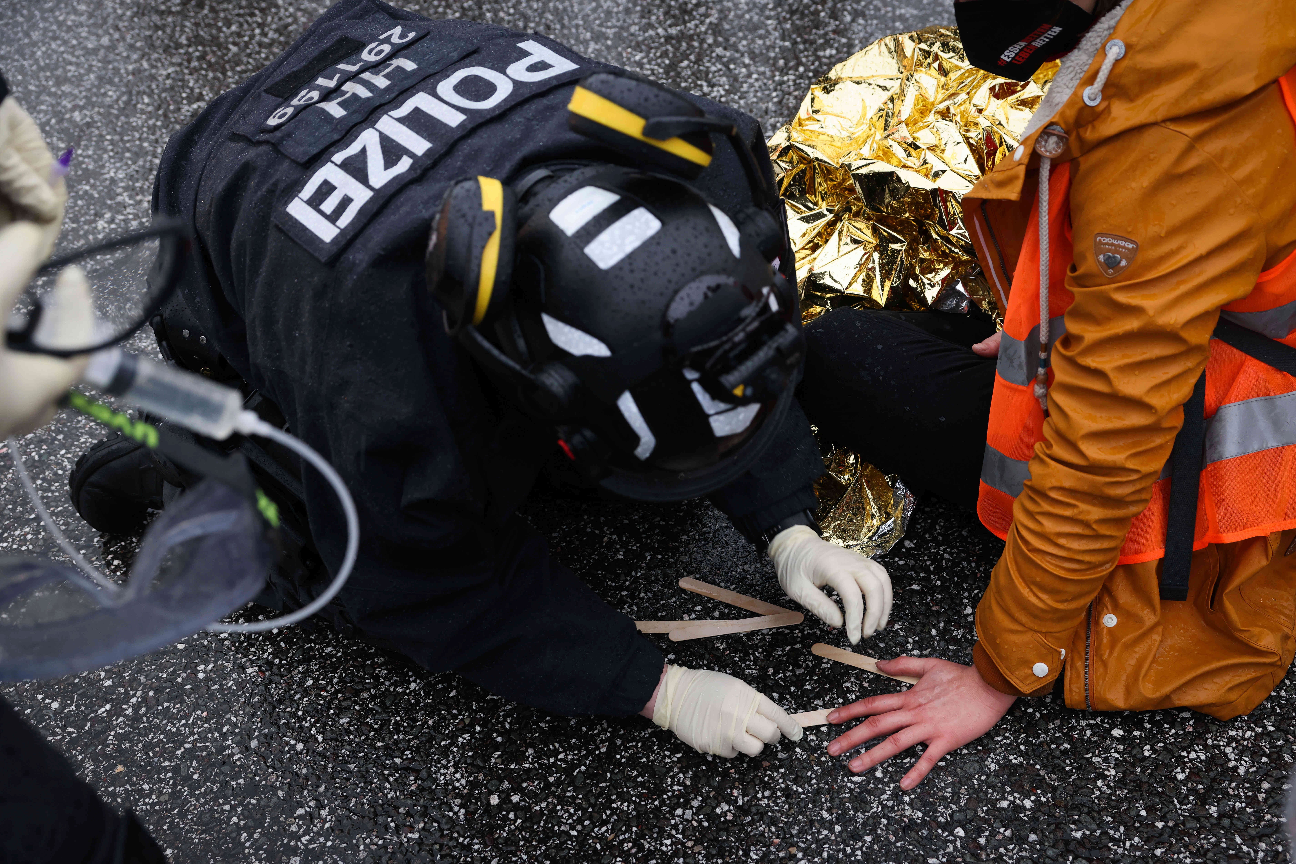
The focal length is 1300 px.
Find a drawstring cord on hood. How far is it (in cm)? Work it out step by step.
Position in the image: (1047, 156)
Endpoints: (1045, 415), (1112, 39)
Apparent span = sqrt((1112 - 1045)**2 + (415 - 39)**2) = 382 px
Real span ~ 35.6 cm
Depth = focal length * real span / apparent span = 1300 * 35.6 / 382 = 121.2 cm
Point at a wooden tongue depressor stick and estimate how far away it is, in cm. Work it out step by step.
Position in the image: (722, 626)
Endpoints: (635, 622), (804, 615)
Apparent span = sqrt((804 - 635)**2 + (622 - 615)**2) = 169 px
Real span ~ 20.0 cm
Depth = focal length * real span / apparent span = 1300 * 20.0 / 169 = 153.8 cm
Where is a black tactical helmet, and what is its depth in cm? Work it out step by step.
Position in the image: (626, 317)
Endpoints: (451, 189), (774, 430)
Apparent span = sqrt((774 - 451)**2 + (430 - 189)**2) = 403 px
Real span ~ 34.8 cm
Depth = focal length * real span / apparent span = 1300 * 34.8 / 403 = 112.3 cm
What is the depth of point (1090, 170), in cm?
119.1
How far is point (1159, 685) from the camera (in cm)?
135.8
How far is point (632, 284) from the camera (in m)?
1.101
